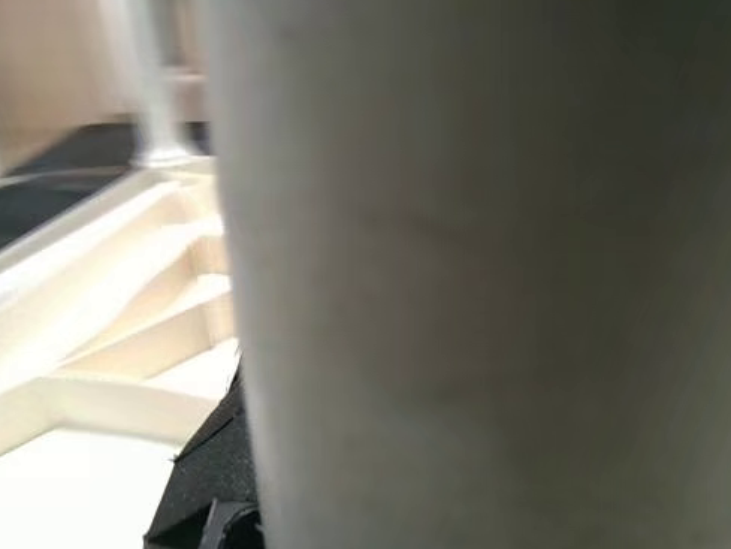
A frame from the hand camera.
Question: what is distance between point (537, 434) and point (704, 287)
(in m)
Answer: 0.018 m

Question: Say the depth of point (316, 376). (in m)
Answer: 0.058 m

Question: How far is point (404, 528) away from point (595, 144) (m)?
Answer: 0.040 m

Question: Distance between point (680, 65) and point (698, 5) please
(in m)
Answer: 0.004 m

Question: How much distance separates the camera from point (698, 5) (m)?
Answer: 0.041 m

